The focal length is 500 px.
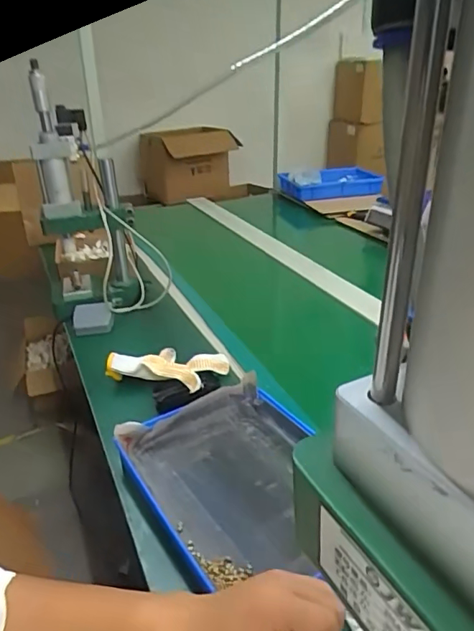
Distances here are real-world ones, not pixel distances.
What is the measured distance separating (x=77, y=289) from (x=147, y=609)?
807 millimetres

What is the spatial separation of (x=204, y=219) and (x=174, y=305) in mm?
827

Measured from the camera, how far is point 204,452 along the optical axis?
2.255 feet

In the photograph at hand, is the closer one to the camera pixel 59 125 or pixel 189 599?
pixel 189 599

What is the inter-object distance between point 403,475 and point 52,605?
40.6 centimetres

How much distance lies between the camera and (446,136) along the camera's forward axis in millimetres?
132

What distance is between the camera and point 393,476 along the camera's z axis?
16.2 cm

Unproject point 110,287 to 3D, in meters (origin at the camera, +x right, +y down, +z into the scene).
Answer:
(-0.292, -0.064, 1.146)

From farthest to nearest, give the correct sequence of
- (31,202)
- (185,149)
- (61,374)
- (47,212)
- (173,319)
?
(185,149) > (61,374) > (31,202) > (173,319) > (47,212)

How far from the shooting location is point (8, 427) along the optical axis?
7.044ft

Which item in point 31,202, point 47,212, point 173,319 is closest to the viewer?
point 47,212

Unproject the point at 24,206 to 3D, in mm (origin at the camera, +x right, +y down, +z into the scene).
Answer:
(-630, -323, 1477)

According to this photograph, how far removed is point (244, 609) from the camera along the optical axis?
367mm

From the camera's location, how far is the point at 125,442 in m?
0.678

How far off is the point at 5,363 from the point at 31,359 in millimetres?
297

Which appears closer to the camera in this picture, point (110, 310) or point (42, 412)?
point (110, 310)

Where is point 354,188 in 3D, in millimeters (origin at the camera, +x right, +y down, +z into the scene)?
(414, -447, 1754)

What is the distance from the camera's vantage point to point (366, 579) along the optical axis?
16.7 centimetres

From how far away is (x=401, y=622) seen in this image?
15.5 centimetres

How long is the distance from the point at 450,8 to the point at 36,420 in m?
2.192

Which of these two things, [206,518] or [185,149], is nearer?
[206,518]

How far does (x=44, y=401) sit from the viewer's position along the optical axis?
2.024m

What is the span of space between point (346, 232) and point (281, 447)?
3.685 feet
